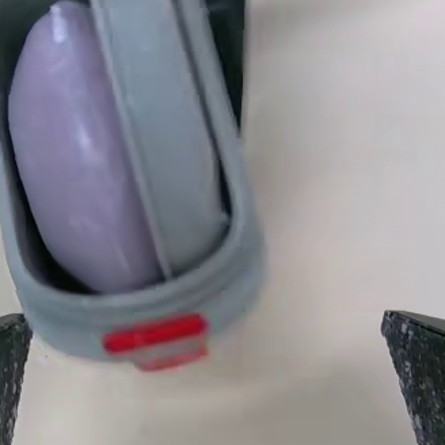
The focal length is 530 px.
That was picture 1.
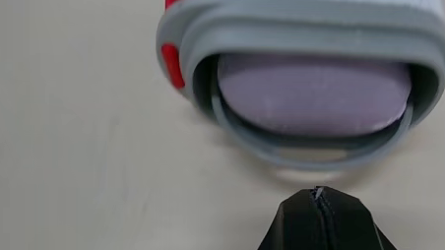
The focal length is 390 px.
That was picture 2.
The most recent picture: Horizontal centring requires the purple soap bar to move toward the left.
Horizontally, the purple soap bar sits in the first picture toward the left.
